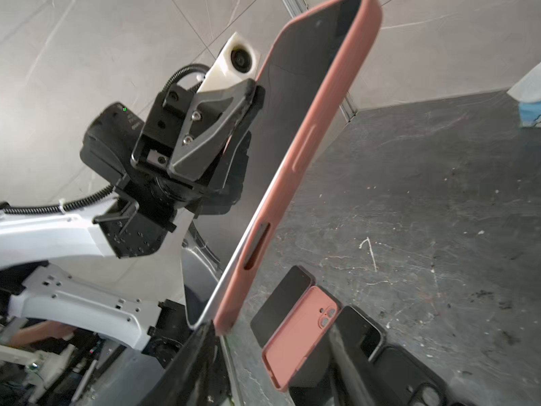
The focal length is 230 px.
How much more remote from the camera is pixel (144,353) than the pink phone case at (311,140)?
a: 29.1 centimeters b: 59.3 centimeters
a

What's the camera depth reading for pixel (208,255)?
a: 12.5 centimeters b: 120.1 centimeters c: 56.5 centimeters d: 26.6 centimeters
a

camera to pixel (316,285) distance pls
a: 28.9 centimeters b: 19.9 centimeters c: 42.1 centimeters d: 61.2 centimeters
c

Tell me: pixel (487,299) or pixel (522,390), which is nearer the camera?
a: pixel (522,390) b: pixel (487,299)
a

